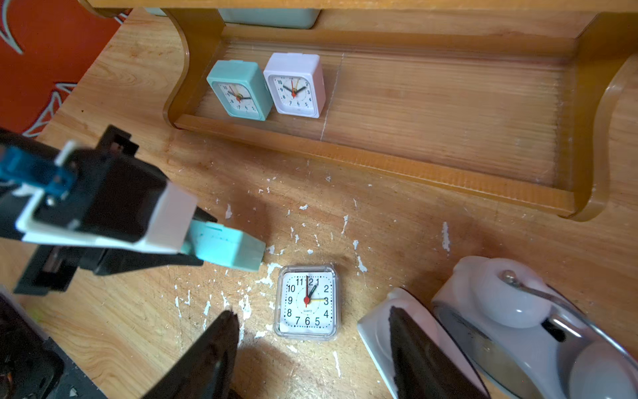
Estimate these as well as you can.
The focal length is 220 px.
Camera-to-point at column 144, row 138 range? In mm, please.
376 mm.
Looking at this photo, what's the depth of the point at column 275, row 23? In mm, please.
364 mm.
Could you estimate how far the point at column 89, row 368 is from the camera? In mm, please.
267 mm.
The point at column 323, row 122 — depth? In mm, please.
307 mm.
